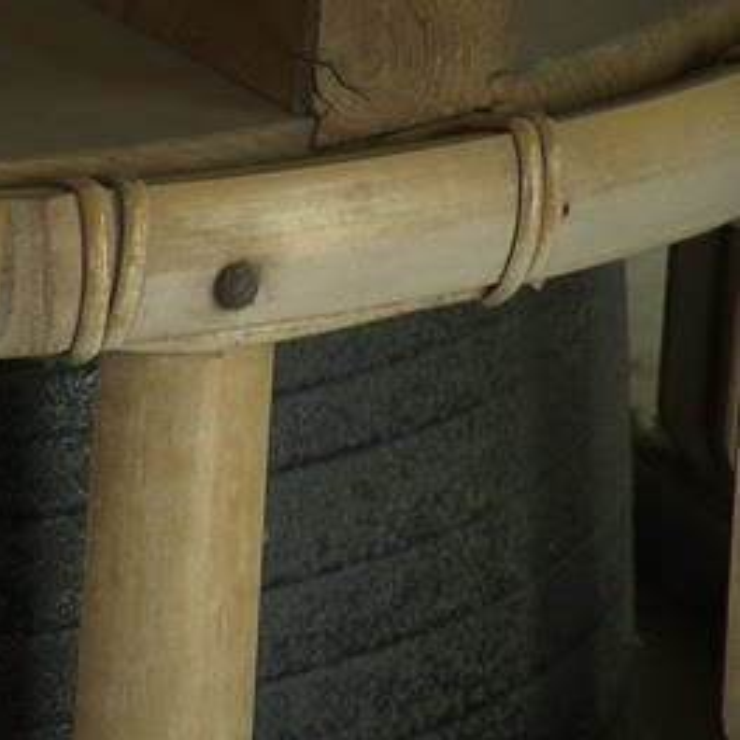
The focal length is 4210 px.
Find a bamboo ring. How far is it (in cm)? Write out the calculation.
Pixel: (531, 203)
Edges: (519, 290), (536, 116)
Apparent size = √((536 - 519)² + (290 - 116)²) = 175 px
Real size ≈ 4.8 cm
Depth = focal length · real size / apparent size = 4210 · 4.8 / 175 = 115.5 cm
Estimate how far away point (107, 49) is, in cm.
124.4
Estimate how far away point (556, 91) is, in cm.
119.6
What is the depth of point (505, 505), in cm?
136.8
